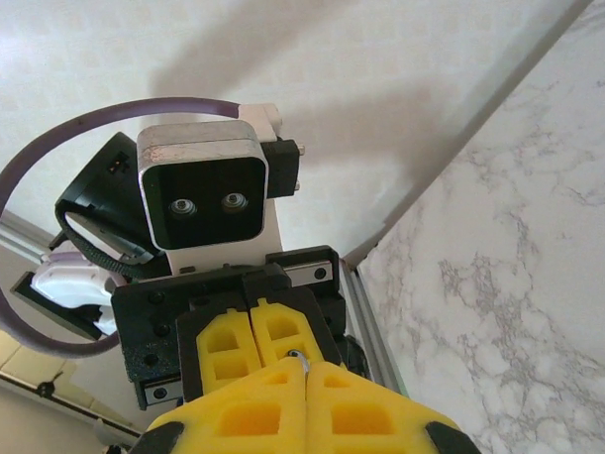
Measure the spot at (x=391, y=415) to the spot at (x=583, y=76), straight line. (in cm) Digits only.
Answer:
54.3
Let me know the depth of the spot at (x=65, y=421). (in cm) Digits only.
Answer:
270.8
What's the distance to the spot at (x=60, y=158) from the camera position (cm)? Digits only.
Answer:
63.5
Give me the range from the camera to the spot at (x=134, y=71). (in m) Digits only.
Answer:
0.591
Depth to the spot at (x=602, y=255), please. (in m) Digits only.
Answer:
0.312
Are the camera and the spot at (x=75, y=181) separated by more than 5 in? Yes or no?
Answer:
Yes.
